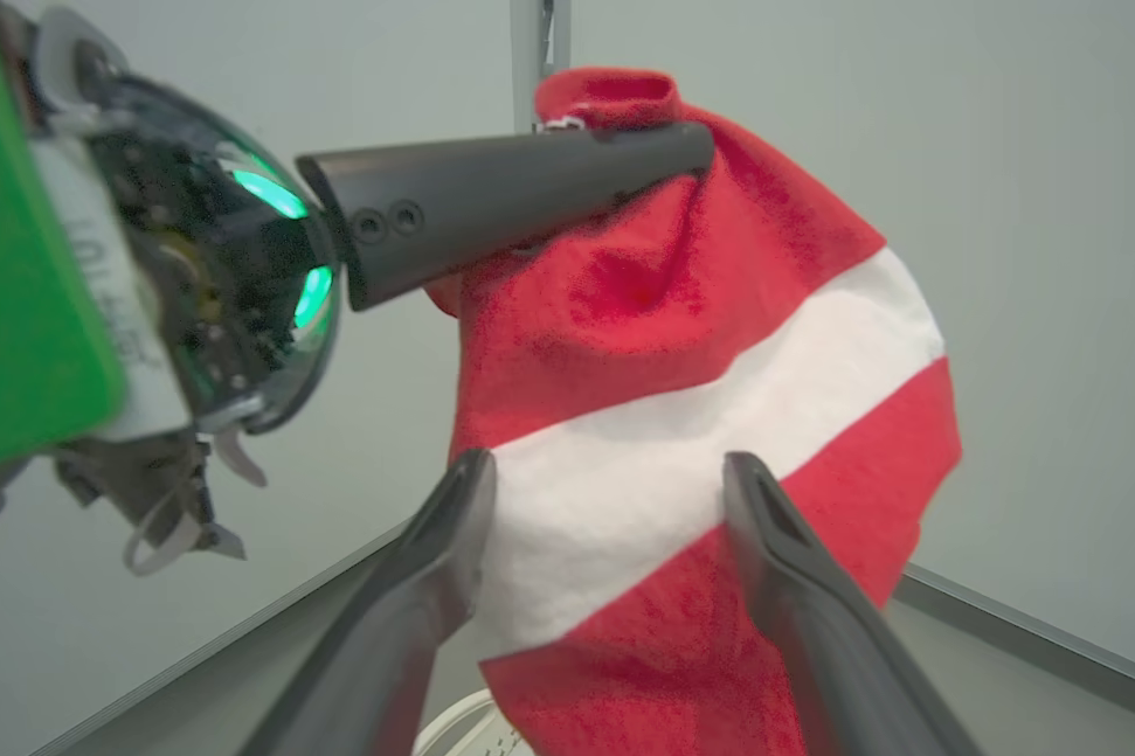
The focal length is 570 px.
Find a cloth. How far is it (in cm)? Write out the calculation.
Location: (710, 328)
Endpoints: (525, 737), (791, 162)
Apparent size = sqrt((791 - 525)^2 + (737 - 162)^2) = 634 px
Real size: about 14.0 cm
Depth = focal length * real size / apparent size = 570 * 14.0 / 634 = 12.6 cm
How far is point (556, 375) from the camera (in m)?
0.115
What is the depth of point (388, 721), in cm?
6.5
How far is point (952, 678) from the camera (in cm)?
61.1
